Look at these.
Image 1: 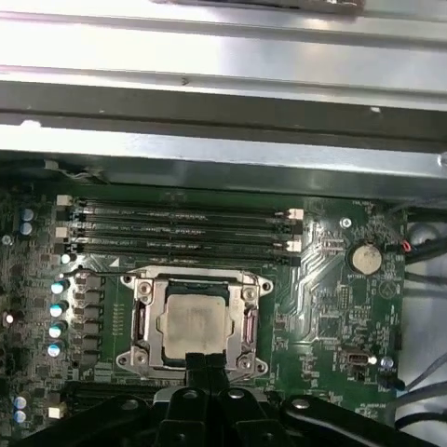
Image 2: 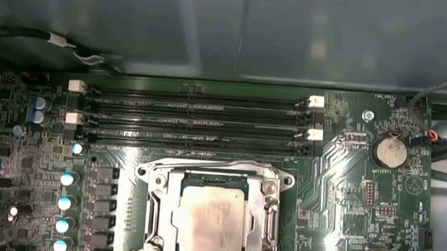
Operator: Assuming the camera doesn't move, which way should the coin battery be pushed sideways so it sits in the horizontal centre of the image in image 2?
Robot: left
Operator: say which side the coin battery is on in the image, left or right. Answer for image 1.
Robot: right
